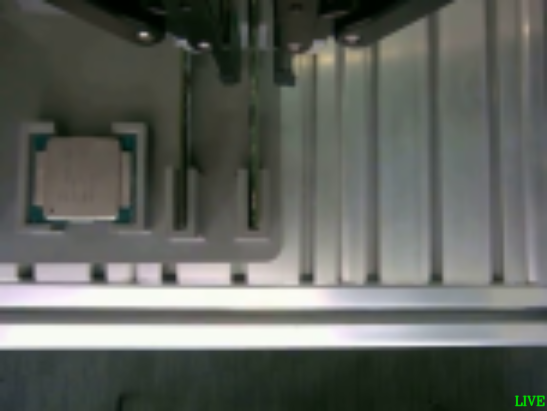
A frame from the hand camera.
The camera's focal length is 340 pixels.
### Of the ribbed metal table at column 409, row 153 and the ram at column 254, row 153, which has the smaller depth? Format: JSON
{"answer": "ram"}

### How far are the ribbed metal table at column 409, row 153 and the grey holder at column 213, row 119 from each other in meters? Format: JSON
{"answer_m": 0.120}

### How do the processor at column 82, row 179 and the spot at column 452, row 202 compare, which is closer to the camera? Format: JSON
{"answer": "processor at column 82, row 179"}

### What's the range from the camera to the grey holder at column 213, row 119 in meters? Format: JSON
{"answer_m": 0.191}

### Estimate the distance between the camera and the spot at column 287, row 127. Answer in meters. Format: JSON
{"answer_m": 0.200}

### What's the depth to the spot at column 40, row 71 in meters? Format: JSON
{"answer_m": 0.187}

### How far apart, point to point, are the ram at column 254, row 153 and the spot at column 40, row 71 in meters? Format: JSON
{"answer_m": 0.132}

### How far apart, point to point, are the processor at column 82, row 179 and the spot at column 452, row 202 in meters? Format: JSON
{"answer_m": 0.211}

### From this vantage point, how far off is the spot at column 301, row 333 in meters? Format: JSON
{"answer_m": 0.197}

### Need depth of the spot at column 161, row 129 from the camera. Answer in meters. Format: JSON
{"answer_m": 0.189}

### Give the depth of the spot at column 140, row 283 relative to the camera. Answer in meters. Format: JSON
{"answer_m": 0.193}

